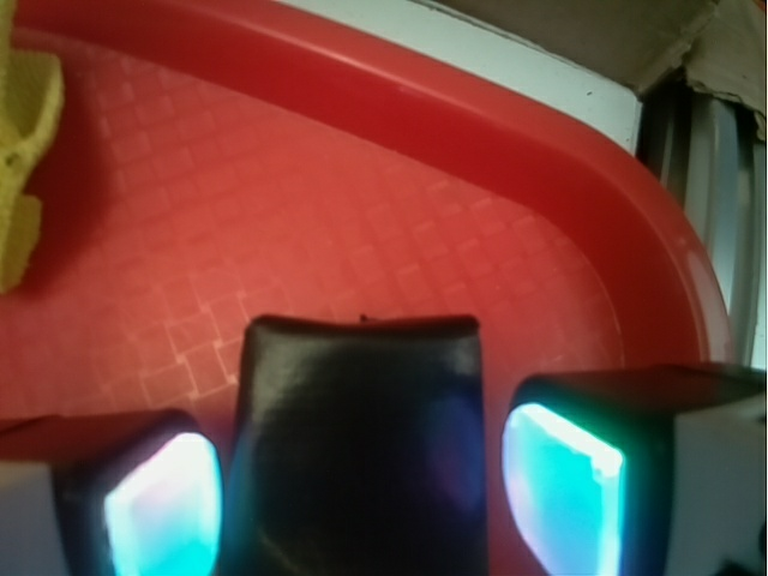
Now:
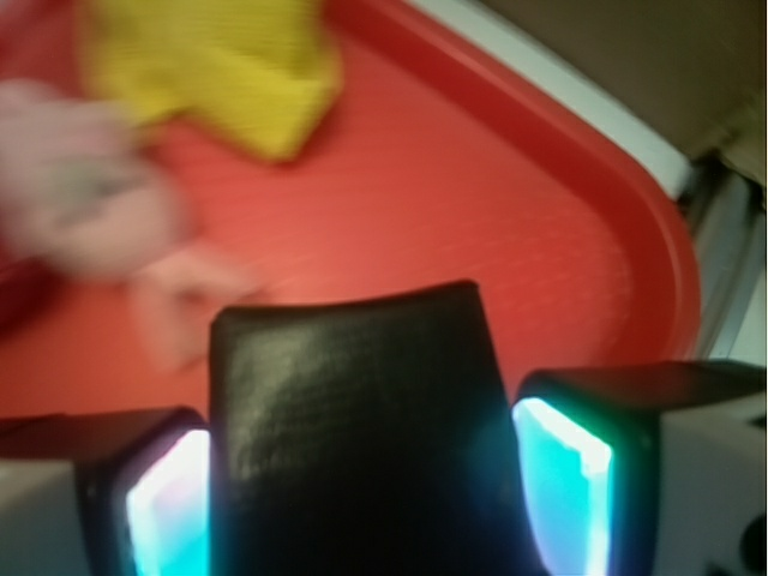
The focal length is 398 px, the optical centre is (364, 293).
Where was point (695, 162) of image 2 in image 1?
[646, 94]
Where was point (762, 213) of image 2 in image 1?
[759, 145]
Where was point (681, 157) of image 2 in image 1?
[628, 94]
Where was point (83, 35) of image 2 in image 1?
out of view
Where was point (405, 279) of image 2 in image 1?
hidden
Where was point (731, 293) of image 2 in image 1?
[756, 276]
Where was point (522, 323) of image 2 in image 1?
hidden
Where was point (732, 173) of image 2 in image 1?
[708, 98]
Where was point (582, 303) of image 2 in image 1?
[560, 367]
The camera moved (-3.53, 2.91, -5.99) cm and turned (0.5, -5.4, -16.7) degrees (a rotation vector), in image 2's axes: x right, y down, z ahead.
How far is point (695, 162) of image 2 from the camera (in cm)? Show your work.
Same point in image 1: (646, 94)
Lens distortion: too large to triangulate
Depth ≈ 17.3 cm
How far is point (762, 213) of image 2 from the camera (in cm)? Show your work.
Same point in image 1: (759, 145)
Lens distortion: too large to triangulate
Depth ≈ 15.8 cm
